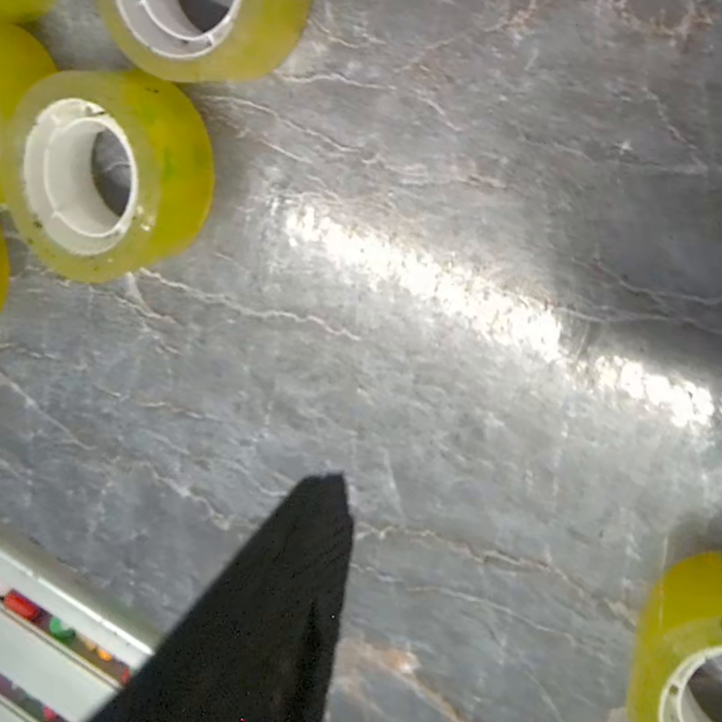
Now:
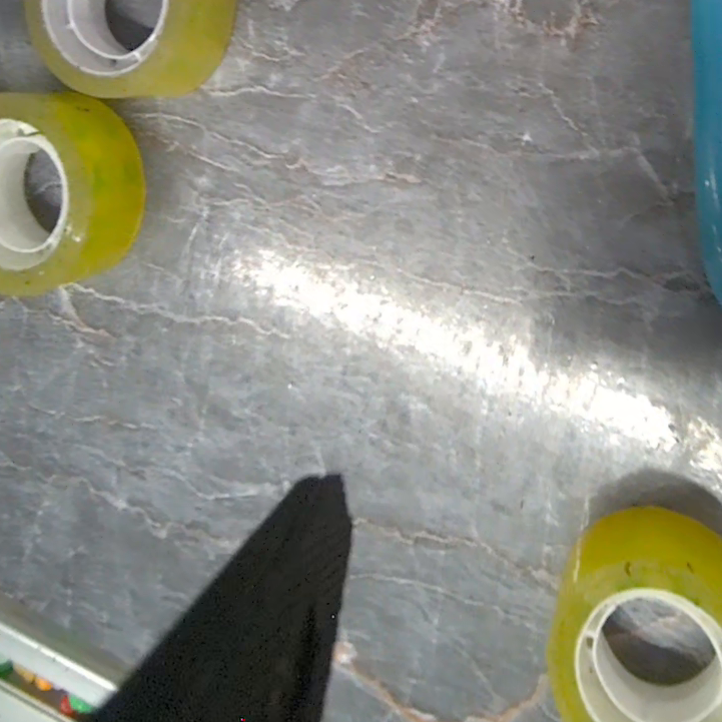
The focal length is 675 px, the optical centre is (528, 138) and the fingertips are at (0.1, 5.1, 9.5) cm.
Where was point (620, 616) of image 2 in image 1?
[710, 669]
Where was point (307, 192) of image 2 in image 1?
[384, 190]
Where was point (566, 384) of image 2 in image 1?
[656, 413]
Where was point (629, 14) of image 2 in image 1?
out of view
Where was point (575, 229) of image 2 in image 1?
[675, 249]
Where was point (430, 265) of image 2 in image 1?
[513, 276]
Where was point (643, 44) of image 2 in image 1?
out of view
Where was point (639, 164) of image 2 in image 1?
out of view
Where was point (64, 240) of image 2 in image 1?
[132, 228]
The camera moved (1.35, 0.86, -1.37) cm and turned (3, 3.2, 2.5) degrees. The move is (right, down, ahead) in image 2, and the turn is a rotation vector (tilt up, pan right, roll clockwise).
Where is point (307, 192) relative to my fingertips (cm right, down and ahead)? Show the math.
In image 1: (384, 190)
Lens distortion: small
Without the rotation = (384, 190) rotated by (-3, -3.2, -2.5) degrees = (346, 234)
Parallax in y = 234 − 192 = 42 px
Pixels from centre = 234 − 138 = 96 px
Depth = (focal length × move down − pixels from centre × move ahead) / parallax = (675 × 0.86 − 96 × (-1.37)) / 42 = (580.5 − (-131.52)) / 42 = 712.02 / 42 = 17.0 cm
Right of the camera = (x − centre x) × depth / focal length = (307 − 528) × 17.0 / 675 = -5.6 cm
Down from the camera = (y − centre y) × depth / focal length = (192 − 138) × 17.0 / 675 = 1.4 cm
From the fingertips = (right, down, depth) − fingertips = (-5.6, 1.4, 17.0) − (0.1, 5.1, 9.5) = (-5.7, -3.7, 7.5) cm
Is that point where the fingertips would close? no
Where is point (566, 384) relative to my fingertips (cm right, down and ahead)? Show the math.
In image 1: (656, 413)
Lens distortion: small
Without the rotation = (656, 413) rotated by (-3, -3.2, -2.5) degrees = (633, 447)
Parallax in x = 633 − 566 = 67 px
Pixels from centre = 633 − 528 = 105 px
Depth = (focal length × move right − pixels from centre × move ahead) / parallax = (675 × 1.35 − 105 × (-1.37)) / 67 = (911.25 − (-143.85)) / 67 = 1055.1 / 67 = 15.7 cm
Right of the camera ≈ 0.9 cm
Down from the camera ≈ 5.4 cm
From the fingertips = (right, down, depth) − fingertips = (0.9, 5.4, 15.7) − (0.1, 5.1, 9.5) = (0.8, 0.3, 6.2) cm
Is that point where the fingertips would close? no
